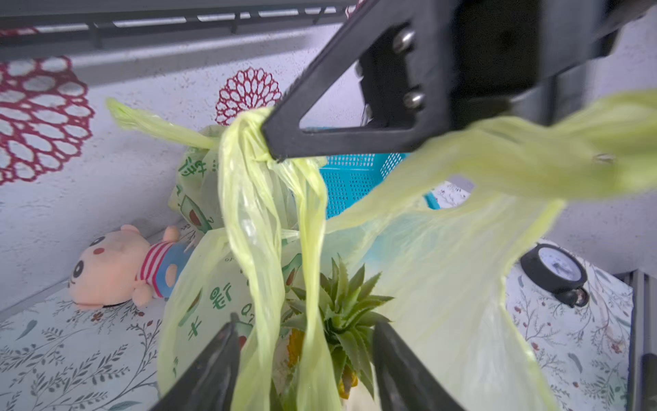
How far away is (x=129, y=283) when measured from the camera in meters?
0.329

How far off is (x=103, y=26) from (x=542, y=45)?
317 millimetres

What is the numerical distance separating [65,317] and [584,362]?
2.755ft

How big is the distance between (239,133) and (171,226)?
0.450 meters

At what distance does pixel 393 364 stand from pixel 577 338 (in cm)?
56.8

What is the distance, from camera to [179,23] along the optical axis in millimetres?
261

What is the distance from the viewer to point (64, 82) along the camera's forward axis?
0.893 ft

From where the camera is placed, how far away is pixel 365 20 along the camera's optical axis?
7.3 centimetres

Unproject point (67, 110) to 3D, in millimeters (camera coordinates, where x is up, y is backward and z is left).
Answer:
(110, -287, 307)

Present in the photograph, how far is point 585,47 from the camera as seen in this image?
0.210ft

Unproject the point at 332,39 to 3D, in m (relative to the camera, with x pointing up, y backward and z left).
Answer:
(0.054, -0.081, -0.007)

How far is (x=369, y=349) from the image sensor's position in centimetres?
15.8

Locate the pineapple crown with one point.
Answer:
[341, 302]

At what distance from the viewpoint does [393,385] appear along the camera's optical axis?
7.6cm

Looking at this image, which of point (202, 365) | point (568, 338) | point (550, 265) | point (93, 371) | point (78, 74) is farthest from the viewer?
point (550, 265)

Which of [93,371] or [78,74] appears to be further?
[93,371]

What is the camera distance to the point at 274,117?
8.4cm

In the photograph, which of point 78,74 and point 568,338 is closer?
point 78,74
